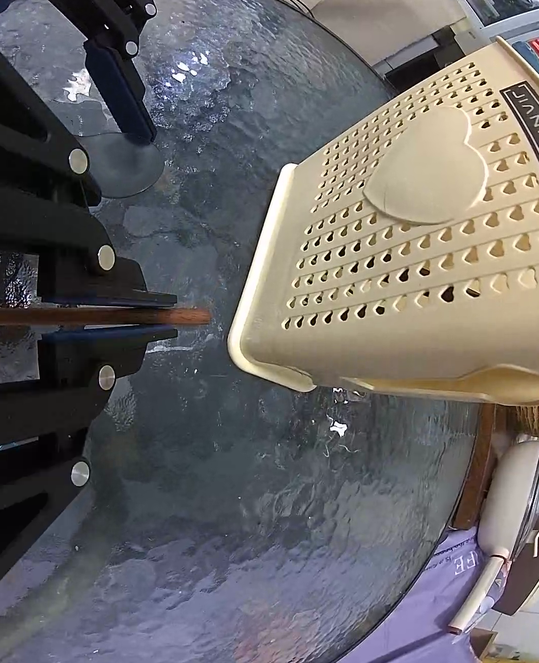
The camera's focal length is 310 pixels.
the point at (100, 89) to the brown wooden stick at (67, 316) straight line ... 10 centimeters
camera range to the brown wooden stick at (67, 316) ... 10 centimeters
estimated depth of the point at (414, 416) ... 26 centimeters
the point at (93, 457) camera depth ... 11 centimeters
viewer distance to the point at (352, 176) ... 12 centimeters
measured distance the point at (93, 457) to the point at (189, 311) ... 8 centimeters
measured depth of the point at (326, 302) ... 11 centimeters
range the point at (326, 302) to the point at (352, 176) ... 6 centimeters
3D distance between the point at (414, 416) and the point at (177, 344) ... 23 centimeters
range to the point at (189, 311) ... 13 centimeters
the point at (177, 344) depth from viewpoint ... 13 centimeters
